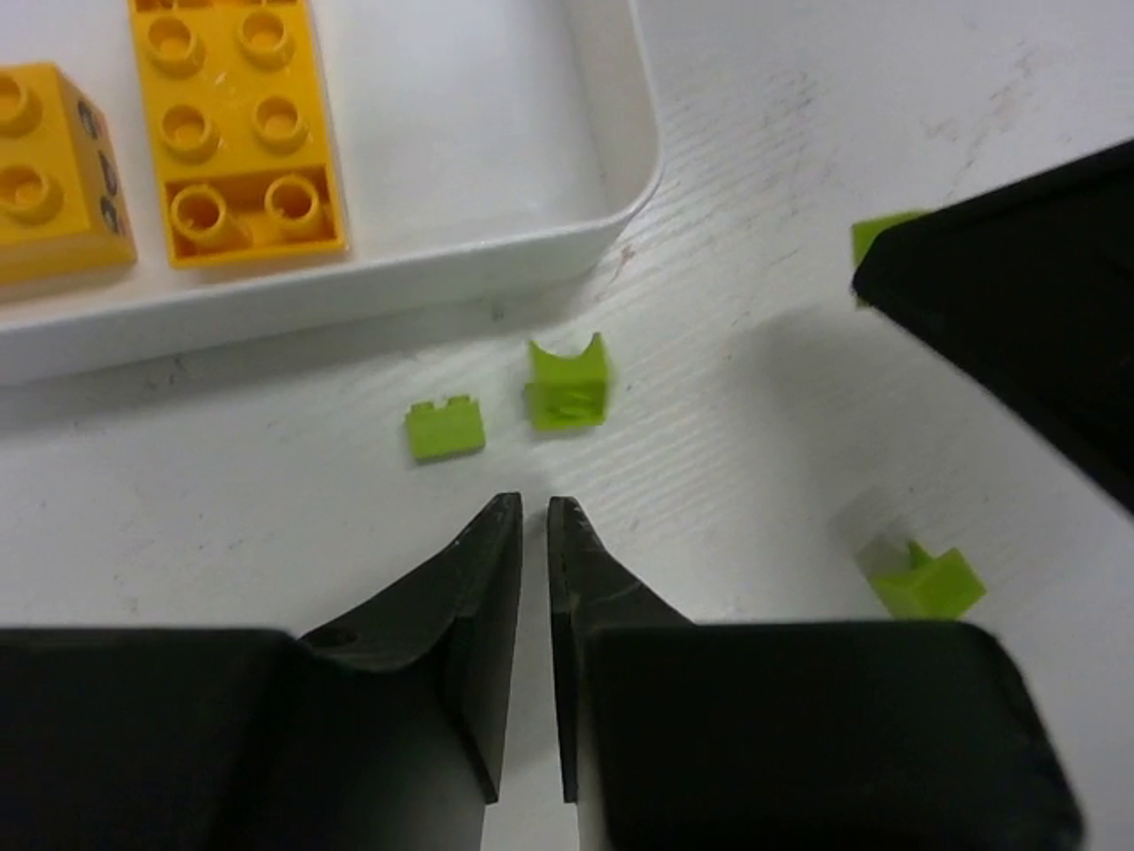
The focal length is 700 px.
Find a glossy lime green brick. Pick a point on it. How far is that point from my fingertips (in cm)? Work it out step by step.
Where the fingertips would meet: at (543, 511), depth ≈ 14.9 cm
Glossy lime green brick: at (450, 429), depth ≈ 14.7 cm
Forward = object depth - fingertip depth = 14.7 - 14.9 = -0.2 cm
Right of the fingertips ≈ -2.0 cm
Down from the fingertips ≈ -1.7 cm
Total distance = sqrt(forward^2 + right^2 + down^2) = sqrt((-0.2)^2 + (-2.0)^2 + (-1.7)^2) = 2.6 cm
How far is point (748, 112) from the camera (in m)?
0.167
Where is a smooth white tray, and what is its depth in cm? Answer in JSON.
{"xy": [493, 123], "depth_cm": 15.6}
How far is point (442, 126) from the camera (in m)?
0.154
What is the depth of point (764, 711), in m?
0.031
